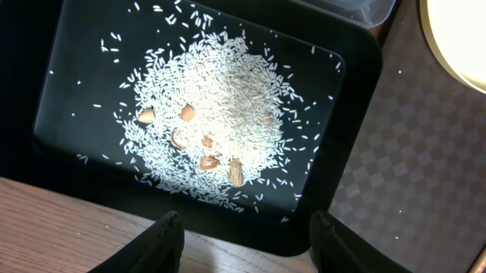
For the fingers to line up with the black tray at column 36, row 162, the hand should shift 180mm to the left.
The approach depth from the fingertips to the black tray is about 108mm.
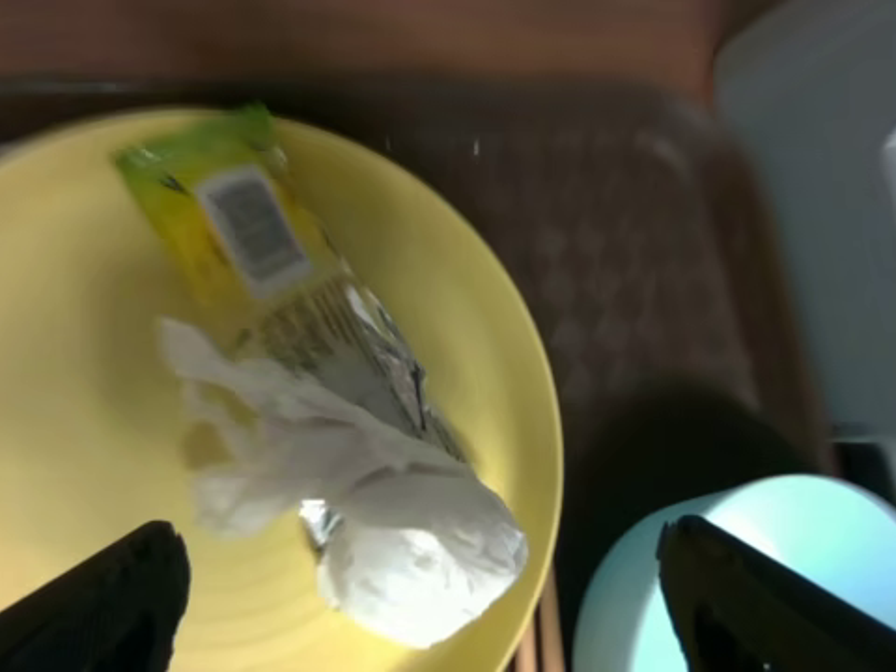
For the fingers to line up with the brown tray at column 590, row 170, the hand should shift 65mm to the right.
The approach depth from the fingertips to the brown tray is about 161mm.
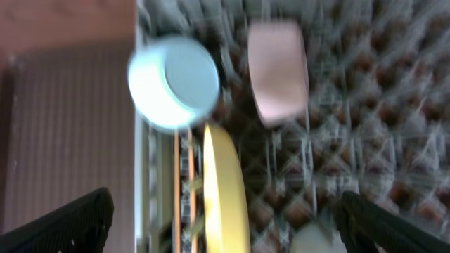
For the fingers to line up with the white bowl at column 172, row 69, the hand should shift 57mm to the left.
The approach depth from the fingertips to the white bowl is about 186mm.
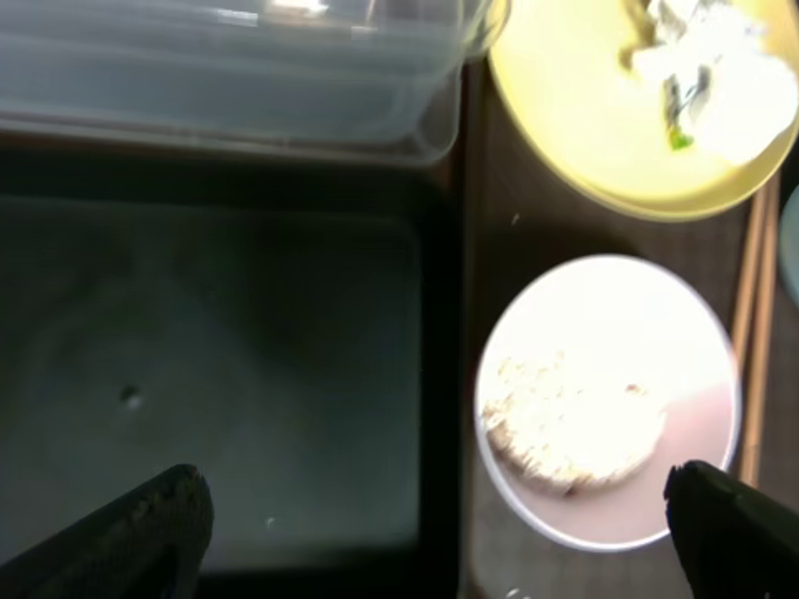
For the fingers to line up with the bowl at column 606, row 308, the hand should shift 82mm to the right.
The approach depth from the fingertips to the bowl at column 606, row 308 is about 159mm.
